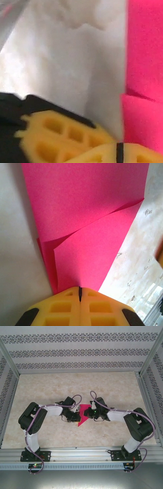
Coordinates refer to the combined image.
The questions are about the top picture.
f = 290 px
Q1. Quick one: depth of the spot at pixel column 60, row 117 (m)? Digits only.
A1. 0.149

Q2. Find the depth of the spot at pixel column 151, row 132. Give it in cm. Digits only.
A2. 13.6

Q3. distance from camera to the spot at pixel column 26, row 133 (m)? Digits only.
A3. 0.130

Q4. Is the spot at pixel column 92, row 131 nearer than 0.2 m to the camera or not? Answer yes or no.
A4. Yes

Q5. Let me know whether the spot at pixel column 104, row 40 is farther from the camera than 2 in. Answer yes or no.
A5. Yes

